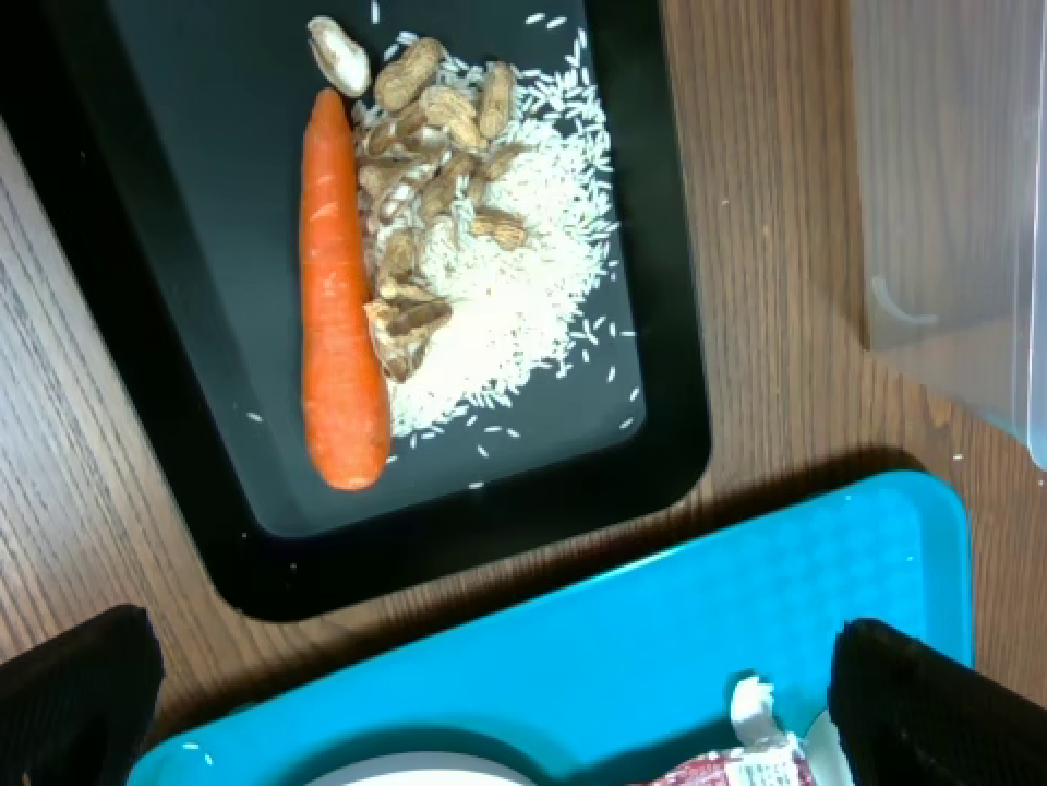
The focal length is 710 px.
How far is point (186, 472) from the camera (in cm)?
24.7
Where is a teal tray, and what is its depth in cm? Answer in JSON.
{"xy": [570, 688], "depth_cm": 34.5}
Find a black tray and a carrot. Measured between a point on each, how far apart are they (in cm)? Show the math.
Black tray: at (169, 195), depth ≈ 23.6 cm
Carrot: at (343, 378), depth ≈ 24.1 cm
Offset in the image plane ≈ 8.4 cm
Depth offset = 24.1 - 23.6 = 0.5 cm
Total distance = √(offset in the image plane² + depth offset²) = √(8.4² + 0.5²) = 8.4 cm
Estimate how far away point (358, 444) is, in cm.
24.8
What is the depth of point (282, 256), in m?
0.250
